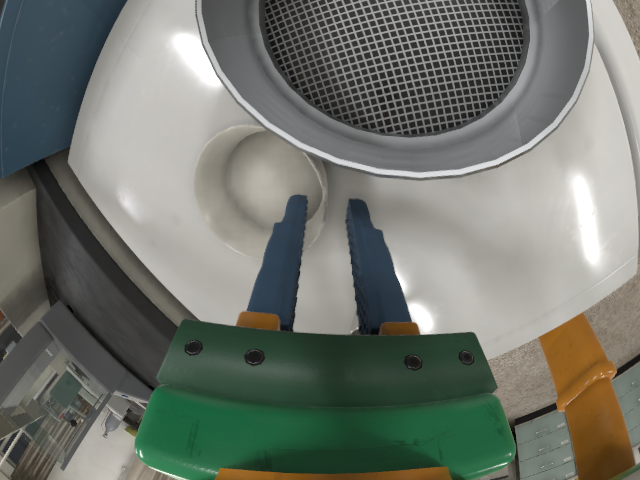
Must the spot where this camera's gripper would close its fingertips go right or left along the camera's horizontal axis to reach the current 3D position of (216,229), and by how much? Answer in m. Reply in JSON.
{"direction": "left", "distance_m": 0.085}

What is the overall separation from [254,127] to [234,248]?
0.309ft

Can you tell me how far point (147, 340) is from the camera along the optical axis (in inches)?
12.47

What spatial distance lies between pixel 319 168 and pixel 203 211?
3.78 inches

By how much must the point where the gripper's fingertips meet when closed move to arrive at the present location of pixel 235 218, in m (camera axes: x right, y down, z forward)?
(-0.074, 0.002, 0.046)

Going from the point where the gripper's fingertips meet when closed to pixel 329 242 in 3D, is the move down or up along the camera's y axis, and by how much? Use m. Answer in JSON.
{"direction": "down", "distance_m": 0.022}

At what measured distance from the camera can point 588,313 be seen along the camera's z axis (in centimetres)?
105.6

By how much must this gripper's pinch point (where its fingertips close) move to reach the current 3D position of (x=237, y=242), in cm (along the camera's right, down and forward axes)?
(-6.9, 2.2, 3.6)

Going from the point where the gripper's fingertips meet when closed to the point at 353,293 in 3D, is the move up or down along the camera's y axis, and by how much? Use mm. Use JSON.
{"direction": "down", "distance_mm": 69}

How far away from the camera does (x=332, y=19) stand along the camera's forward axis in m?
0.098

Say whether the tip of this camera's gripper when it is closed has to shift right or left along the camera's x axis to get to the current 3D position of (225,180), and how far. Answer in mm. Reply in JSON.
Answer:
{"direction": "left", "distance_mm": 82}

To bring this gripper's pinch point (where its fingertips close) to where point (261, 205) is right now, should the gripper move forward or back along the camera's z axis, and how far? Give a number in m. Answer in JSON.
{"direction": "forward", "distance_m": 0.044}

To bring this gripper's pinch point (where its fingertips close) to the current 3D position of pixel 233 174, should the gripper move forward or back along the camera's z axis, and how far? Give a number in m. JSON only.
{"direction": "forward", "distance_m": 0.035}

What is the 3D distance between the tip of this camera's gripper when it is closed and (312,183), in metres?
0.034

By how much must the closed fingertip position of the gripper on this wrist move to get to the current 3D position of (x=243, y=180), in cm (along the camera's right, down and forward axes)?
(-6.5, -2.8, 3.6)

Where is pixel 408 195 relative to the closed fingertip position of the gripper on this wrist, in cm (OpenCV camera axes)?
(5.9, -1.2, 1.5)

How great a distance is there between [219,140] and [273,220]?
0.079 m

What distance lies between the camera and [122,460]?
7.902 feet

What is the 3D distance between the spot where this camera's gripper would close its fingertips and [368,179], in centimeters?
4.1

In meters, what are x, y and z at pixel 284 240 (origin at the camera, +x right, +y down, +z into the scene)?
(-0.015, 0.000, 0.115)
